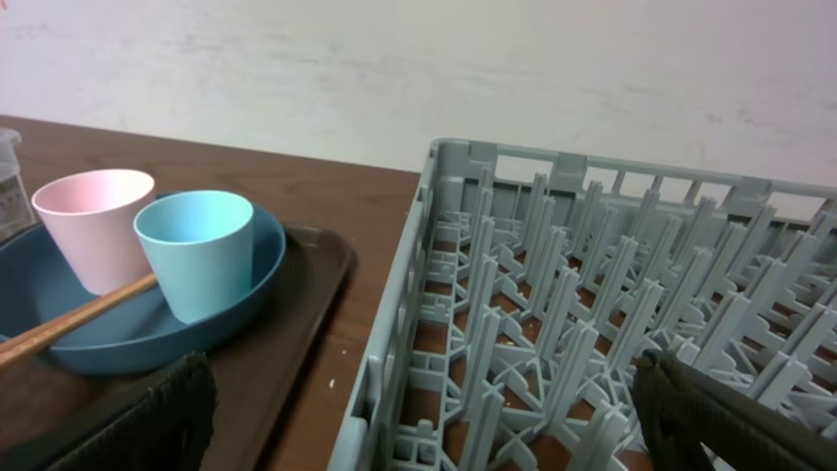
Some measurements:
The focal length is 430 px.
Are both of these false from the camera's view: 'the pink cup is left of the gripper' and 'the gripper is right of the pink cup'? -> no
After mirroring the image left-to-right, is the brown tray at (256, 360) on the right or left side? -> right
If the brown tray at (256, 360) were slid sideways to the nearer side edge of the photo, which edge would it reach, left or right? -> left
